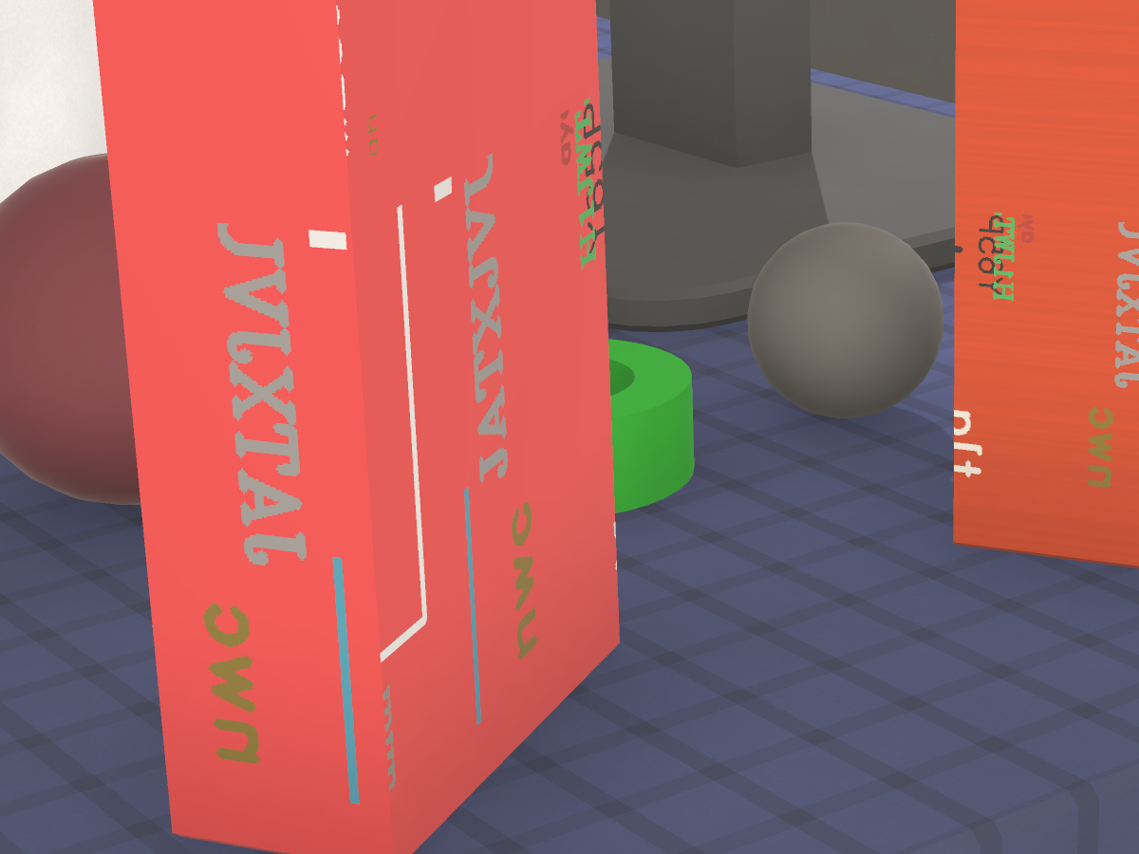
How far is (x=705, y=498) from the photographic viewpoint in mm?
550

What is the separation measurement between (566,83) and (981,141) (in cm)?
8.9

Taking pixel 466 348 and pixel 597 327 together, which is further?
pixel 597 327

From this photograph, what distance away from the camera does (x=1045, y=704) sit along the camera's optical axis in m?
0.46

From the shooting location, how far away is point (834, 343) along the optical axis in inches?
22.35

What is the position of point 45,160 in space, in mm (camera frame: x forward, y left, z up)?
(690, 125, 64)

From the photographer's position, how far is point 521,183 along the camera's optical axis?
1.409 feet

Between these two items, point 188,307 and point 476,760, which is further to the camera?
point 476,760

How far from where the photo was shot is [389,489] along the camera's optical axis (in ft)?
1.31

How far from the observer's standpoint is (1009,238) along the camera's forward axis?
1.635 feet

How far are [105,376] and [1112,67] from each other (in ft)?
0.61

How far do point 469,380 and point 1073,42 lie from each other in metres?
0.13

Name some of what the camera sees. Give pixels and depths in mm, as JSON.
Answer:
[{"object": "ball", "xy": [845, 320], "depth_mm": 567}]

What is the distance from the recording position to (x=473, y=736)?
17.03 inches

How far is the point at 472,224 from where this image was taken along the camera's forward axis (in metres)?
0.41

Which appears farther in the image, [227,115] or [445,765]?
[445,765]

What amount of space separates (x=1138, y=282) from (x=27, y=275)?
19.8 cm

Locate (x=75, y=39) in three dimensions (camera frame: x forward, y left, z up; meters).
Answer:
(0.692, 0.119, 0.093)
